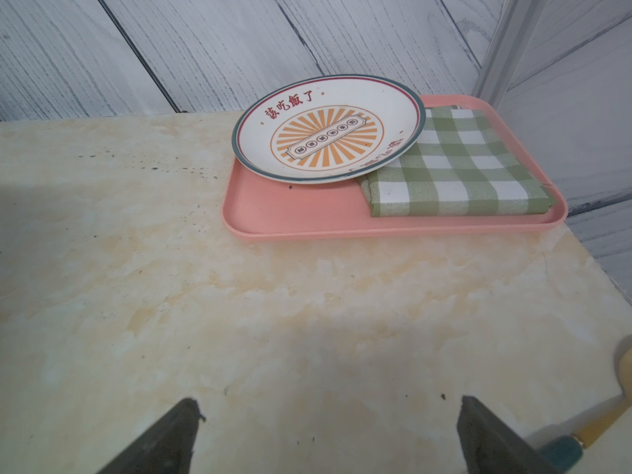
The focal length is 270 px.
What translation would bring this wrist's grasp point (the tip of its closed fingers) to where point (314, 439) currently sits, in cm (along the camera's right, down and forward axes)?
(-0.7, 4.9, 4.9)

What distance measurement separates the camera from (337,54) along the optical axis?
338 mm

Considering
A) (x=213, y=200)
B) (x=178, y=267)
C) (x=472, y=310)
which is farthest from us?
(x=213, y=200)

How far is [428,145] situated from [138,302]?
0.286 m

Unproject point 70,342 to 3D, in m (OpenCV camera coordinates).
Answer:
(-0.163, 0.066, 0.182)

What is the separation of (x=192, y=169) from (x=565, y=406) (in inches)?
13.82

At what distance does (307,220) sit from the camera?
0.763ft

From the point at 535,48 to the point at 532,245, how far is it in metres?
0.236

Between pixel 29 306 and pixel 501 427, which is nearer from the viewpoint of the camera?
pixel 501 427

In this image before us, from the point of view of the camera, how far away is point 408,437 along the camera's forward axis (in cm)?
14.0

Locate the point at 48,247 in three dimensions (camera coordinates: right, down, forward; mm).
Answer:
(-221, 9, 232)

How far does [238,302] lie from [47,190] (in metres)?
0.236

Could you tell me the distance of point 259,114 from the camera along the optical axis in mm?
311

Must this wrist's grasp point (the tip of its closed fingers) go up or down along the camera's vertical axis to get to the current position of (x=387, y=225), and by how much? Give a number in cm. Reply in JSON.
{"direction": "up", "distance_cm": 6.4}

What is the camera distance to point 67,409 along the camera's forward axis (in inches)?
6.21

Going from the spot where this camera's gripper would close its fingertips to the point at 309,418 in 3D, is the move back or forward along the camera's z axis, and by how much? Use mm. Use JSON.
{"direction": "forward", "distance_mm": 56}

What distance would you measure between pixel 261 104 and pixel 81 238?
8.49 inches

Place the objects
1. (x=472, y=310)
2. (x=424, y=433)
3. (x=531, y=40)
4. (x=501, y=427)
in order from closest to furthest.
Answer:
(x=501, y=427)
(x=424, y=433)
(x=472, y=310)
(x=531, y=40)

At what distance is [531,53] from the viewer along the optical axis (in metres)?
0.305

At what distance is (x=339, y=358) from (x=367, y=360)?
18mm

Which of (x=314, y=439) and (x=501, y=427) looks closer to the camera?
(x=501, y=427)

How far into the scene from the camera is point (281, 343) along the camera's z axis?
17.5cm

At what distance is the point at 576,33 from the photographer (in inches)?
10.26

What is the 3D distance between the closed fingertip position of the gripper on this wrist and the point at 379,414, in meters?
0.075

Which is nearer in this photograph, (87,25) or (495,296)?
(495,296)

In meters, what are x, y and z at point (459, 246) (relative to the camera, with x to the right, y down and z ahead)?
(0.119, 0.008, 0.214)

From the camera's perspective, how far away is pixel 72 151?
0.317m
